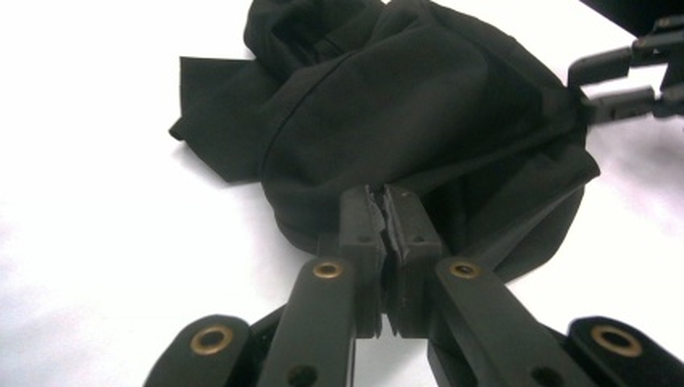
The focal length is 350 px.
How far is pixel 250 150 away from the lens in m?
0.183

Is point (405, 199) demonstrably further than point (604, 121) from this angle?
No

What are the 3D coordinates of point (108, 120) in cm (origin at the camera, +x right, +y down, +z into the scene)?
(-12.2, -3.9, 18.2)

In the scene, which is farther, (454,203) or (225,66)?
(225,66)

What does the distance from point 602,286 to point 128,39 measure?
32.4 cm

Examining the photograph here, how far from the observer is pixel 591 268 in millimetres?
210

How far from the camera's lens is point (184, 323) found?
0.140m

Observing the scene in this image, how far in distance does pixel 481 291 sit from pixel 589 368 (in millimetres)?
19

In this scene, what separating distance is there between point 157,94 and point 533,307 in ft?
0.782

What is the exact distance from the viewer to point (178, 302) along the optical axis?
0.144m

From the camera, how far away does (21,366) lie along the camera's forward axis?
0.396ft

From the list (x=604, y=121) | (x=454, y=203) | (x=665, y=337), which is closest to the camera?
(x=454, y=203)

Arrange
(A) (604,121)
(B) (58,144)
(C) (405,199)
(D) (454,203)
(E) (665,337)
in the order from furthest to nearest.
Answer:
(A) (604,121)
(E) (665,337)
(B) (58,144)
(D) (454,203)
(C) (405,199)

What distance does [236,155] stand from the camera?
179 millimetres

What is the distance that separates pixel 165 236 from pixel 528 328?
0.149 metres

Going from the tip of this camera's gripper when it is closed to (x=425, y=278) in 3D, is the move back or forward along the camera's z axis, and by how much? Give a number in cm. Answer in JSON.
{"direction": "back", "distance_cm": 3.6}

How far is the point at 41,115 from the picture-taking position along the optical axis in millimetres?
174

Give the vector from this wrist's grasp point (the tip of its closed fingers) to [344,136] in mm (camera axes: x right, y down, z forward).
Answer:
(-9, -30, 21)

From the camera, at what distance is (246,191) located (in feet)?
0.589

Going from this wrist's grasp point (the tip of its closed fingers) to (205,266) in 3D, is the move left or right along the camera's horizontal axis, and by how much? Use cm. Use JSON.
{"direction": "left", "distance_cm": 7.0}

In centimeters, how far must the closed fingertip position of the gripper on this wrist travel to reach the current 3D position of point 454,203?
4.8

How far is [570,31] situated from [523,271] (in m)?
0.330

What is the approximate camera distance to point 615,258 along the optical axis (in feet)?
0.718

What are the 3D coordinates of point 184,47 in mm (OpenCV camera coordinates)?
(-102, -95, 225)

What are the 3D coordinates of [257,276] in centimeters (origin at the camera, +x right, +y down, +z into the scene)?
(-3.8, 3.7, 15.8)

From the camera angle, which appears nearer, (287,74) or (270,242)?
(270,242)
